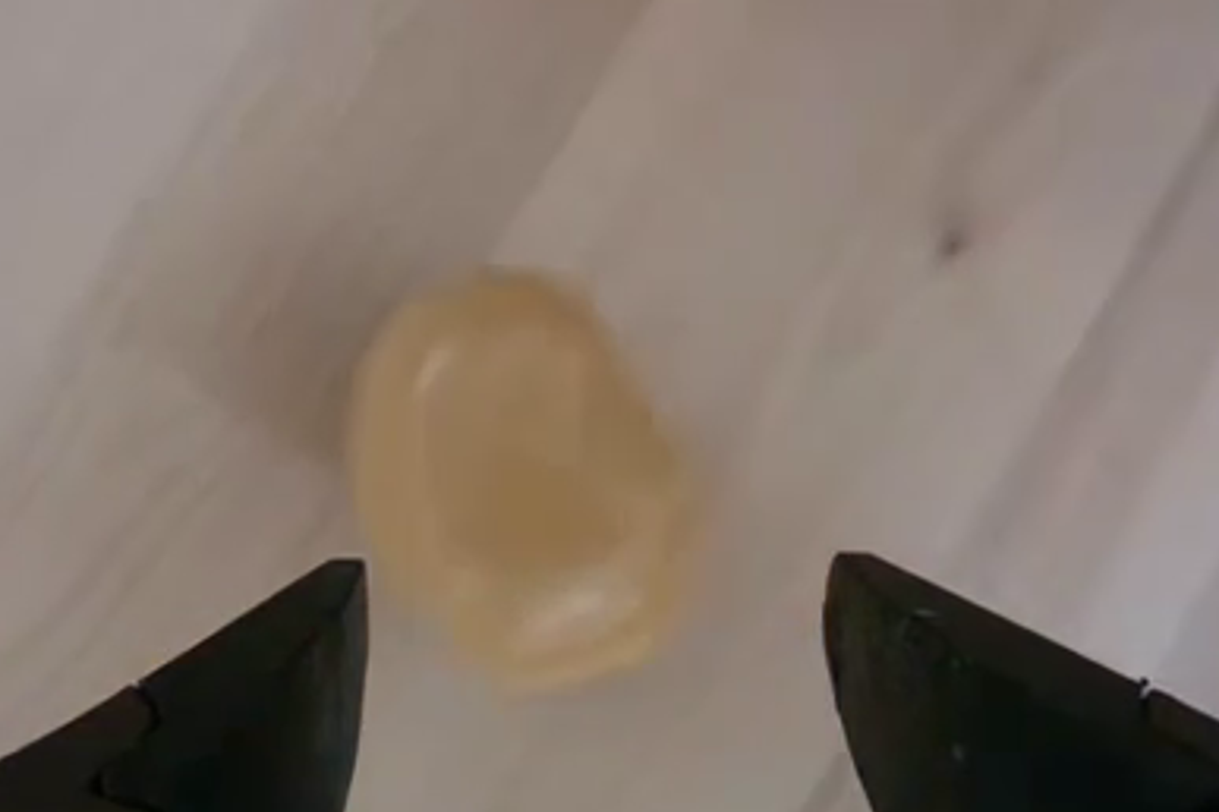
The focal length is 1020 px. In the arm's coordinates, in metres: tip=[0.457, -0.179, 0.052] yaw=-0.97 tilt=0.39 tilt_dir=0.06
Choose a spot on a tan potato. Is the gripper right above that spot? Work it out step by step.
Tan potato: pixel (540, 612)
Where the gripper would land: (493, 548)
Offset right in the image ≈ 0.007 m
Offset up in the image ≈ -0.010 m
Image right, in the arm's axes = (cos(yaw), sin(yaw)) = (cos(-0.97), sin(-0.97)) = (0.565, -0.825)
Image up, in the arm's axes = (-sin(yaw), cos(yaw)) = (0.825, 0.565)
Move = offset right · image right + offset up · image up = 0.007 · (0.565, -0.825) + (-0.010) · (0.825, 0.565) = (-0.004, -0.011) m
Goal = tip + move = (0.457, -0.179) + (-0.004, -0.011) = (0.453, -0.190) m
Length of the move = √((-0.004)² + (-0.011)²) = 0.012 m
Lined up (within 0.02 m)? 0.012 < 0.02, so yes
